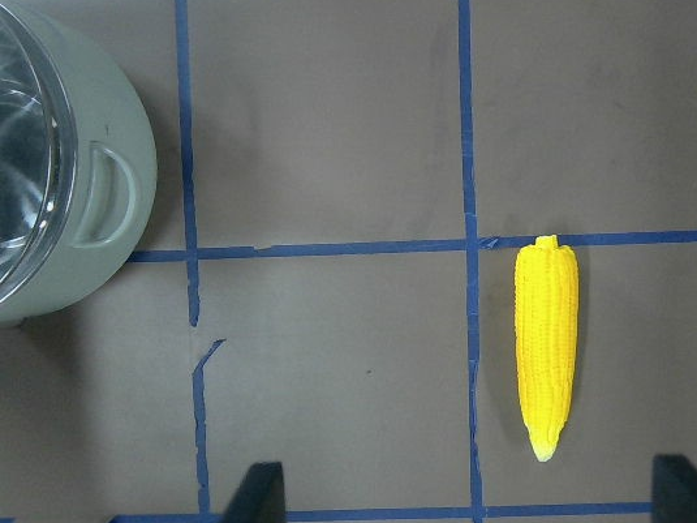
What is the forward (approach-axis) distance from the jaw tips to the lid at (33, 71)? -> Approximately 24.6 cm.
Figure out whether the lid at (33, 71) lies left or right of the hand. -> It's left for the lid at (33, 71).
